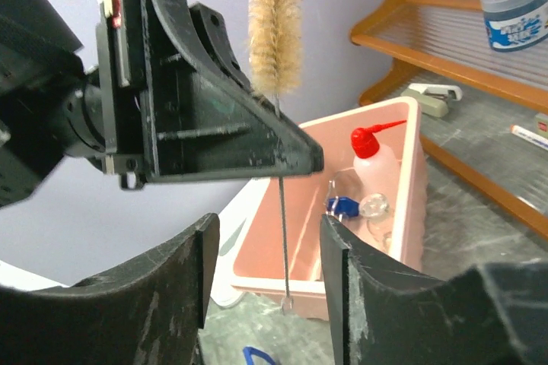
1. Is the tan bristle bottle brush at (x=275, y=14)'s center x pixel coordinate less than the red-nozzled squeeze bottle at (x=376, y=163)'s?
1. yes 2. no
1
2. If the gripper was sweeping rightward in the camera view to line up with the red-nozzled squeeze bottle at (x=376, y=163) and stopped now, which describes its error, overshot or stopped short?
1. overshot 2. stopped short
2
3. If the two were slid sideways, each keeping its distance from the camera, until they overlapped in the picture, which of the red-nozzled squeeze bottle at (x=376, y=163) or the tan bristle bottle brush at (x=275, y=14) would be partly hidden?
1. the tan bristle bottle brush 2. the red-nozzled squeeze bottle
2
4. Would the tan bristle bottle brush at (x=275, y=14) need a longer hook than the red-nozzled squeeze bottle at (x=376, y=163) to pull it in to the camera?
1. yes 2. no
2
